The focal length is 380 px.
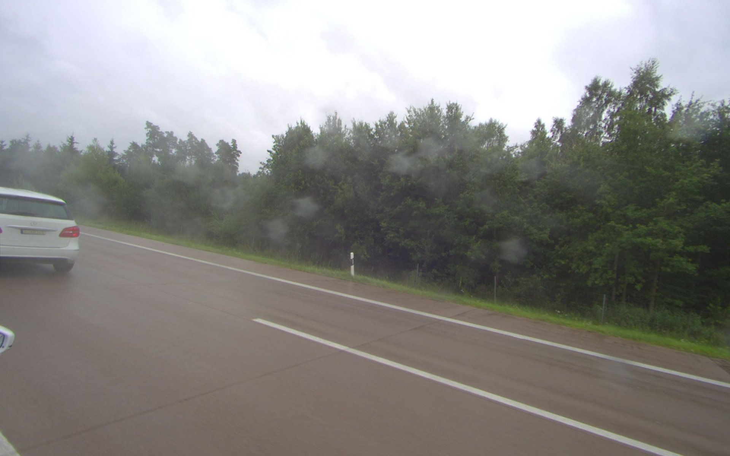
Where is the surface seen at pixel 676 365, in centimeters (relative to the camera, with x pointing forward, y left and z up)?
(678, -560, -222)

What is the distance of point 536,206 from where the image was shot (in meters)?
23.4

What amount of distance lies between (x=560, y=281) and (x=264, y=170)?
1259 inches

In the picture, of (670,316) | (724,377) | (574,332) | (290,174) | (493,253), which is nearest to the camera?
(724,377)

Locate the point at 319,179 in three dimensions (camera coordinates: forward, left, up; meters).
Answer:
(31.41, 3.98, 4.73)

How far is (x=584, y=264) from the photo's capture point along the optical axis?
22.0m

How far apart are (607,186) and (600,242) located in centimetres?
303

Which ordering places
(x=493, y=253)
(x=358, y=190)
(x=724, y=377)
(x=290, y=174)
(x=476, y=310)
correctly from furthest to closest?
(x=290, y=174)
(x=358, y=190)
(x=493, y=253)
(x=476, y=310)
(x=724, y=377)

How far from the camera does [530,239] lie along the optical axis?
76.0 feet

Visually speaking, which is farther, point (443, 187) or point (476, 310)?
point (443, 187)

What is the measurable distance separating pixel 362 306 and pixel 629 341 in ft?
21.1

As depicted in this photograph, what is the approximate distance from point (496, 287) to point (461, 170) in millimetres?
8336

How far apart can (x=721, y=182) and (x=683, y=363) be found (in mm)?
22124

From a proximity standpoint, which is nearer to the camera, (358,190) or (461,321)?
(461,321)

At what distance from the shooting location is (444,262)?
27.1 m

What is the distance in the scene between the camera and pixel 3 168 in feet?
18.5

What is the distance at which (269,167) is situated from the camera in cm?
4127

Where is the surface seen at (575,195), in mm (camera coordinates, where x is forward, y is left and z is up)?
(23304, -12935, 2526)

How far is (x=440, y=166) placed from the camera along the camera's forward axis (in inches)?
1057

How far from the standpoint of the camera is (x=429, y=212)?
83.8ft

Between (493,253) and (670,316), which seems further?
(493,253)

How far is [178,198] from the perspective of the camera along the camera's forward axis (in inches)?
1613

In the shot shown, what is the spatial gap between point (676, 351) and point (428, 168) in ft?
65.0
